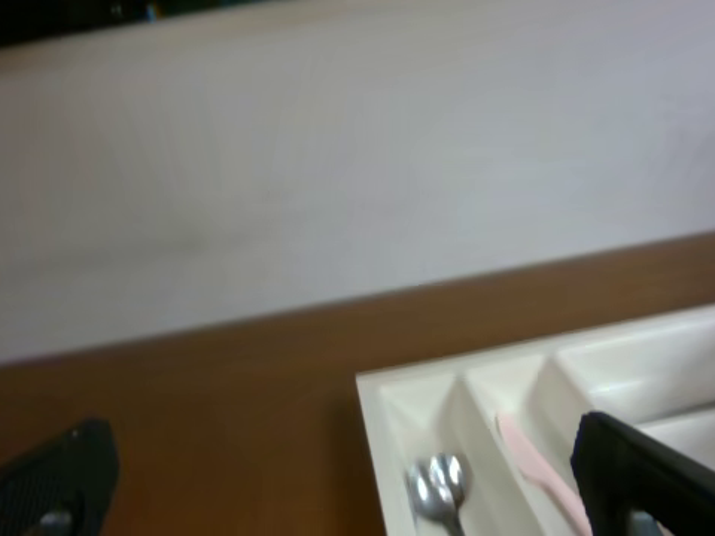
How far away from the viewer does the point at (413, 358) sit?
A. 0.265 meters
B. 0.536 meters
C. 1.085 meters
B

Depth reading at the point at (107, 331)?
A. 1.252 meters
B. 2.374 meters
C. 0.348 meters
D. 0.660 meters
D

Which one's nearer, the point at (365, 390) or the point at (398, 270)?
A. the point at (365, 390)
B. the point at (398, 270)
A

